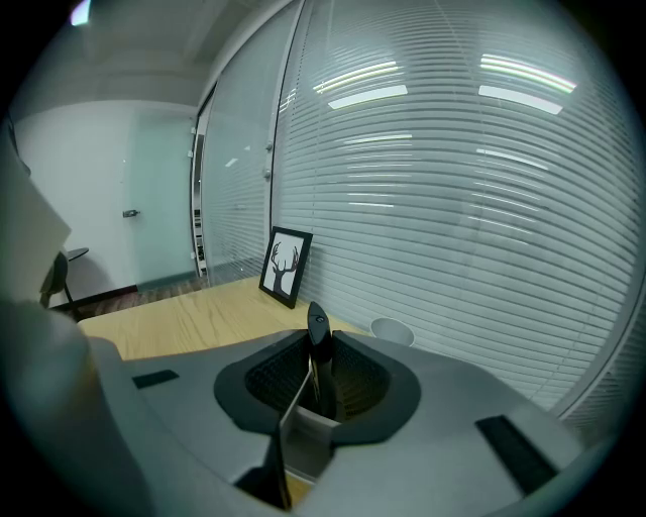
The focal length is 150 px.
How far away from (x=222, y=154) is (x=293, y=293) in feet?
3.006

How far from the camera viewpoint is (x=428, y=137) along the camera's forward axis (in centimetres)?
21.5

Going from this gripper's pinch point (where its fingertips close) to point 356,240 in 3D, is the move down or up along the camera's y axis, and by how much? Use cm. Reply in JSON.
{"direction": "up", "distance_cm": 8.9}

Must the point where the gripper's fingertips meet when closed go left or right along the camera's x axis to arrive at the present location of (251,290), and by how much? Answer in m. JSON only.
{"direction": "left", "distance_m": 0.220}

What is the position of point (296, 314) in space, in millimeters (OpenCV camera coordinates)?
(-71, 150, 374)

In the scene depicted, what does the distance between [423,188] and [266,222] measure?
0.456 metres

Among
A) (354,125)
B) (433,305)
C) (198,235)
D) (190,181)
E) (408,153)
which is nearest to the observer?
(408,153)

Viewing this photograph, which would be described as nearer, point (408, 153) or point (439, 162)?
point (439, 162)

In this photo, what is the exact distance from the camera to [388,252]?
311mm

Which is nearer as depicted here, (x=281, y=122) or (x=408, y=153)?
(x=408, y=153)

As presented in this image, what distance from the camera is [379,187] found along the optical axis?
29.7cm

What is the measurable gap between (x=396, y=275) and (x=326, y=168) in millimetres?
312

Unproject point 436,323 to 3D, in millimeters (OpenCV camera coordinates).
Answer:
(240, 144, 266)

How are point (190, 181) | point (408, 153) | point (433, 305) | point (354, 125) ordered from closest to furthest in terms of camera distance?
point (408, 153) → point (433, 305) → point (354, 125) → point (190, 181)

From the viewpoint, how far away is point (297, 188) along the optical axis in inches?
17.02

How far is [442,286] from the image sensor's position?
25.3cm

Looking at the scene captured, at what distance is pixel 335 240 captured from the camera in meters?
0.385

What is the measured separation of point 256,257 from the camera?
60.2 cm

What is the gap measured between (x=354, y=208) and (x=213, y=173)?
1041mm

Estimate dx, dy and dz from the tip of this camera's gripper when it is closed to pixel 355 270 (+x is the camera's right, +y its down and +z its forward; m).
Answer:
(0.085, -0.020, 0.258)

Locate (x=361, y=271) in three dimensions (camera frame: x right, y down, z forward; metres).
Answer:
(0.090, 0.035, 0.356)

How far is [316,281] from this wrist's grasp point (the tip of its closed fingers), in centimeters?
34.0

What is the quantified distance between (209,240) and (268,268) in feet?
3.070

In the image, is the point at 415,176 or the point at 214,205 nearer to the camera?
the point at 415,176

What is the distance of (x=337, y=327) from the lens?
1.133 feet

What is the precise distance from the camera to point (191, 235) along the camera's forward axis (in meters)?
1.636

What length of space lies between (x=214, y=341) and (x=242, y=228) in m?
0.525
